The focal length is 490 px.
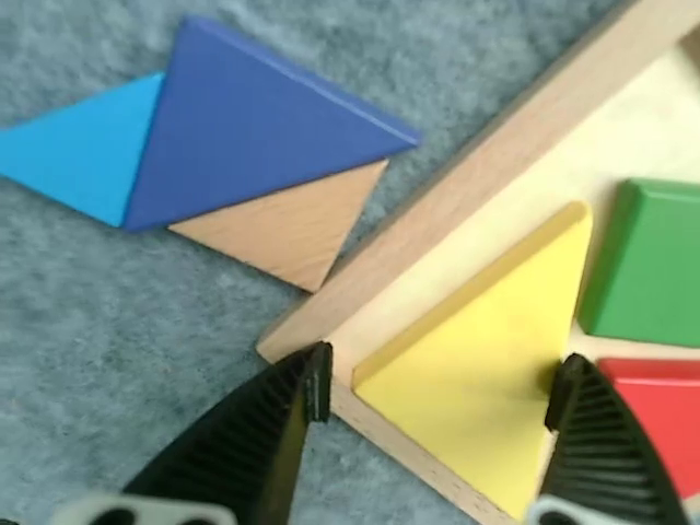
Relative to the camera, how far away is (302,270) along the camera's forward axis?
0.107m

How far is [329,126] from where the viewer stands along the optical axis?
0.092 metres

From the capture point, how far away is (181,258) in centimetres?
11.6

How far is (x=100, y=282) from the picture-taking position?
12.0 centimetres

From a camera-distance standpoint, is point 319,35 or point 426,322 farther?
point 426,322

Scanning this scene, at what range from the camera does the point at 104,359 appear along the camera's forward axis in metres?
0.130

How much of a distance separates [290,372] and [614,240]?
7.3cm

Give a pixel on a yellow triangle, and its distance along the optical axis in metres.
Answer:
(491, 329), 0.111 metres

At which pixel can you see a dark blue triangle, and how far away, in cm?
(253, 121), 9.1 cm

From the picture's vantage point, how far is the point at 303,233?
0.337ft

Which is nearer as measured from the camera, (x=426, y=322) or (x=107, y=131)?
(x=107, y=131)

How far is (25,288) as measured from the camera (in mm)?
121

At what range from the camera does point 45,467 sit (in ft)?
0.490

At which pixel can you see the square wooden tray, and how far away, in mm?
(471, 175), 96 mm

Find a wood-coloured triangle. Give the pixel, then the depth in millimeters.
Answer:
(279,231), 103 millimeters

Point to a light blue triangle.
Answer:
[77,152]

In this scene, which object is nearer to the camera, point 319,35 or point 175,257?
point 319,35

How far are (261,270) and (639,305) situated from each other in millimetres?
81

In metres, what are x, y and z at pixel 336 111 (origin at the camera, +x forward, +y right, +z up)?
(0.090, -0.005, 0.028)

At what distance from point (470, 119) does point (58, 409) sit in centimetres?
13.4

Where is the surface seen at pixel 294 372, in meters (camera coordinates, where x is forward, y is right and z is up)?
(0.106, -0.015, -0.024)

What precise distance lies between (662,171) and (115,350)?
0.135 metres
